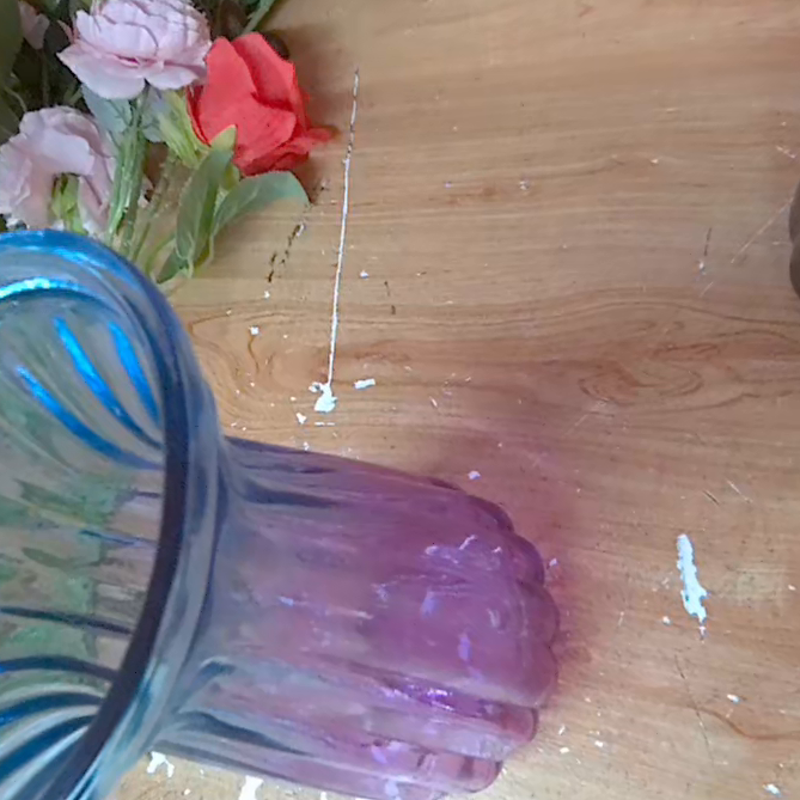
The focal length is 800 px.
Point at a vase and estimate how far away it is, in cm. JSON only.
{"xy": [182, 559], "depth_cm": 11.3}
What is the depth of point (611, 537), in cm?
30.5
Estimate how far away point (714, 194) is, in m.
0.33
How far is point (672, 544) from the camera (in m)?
0.30
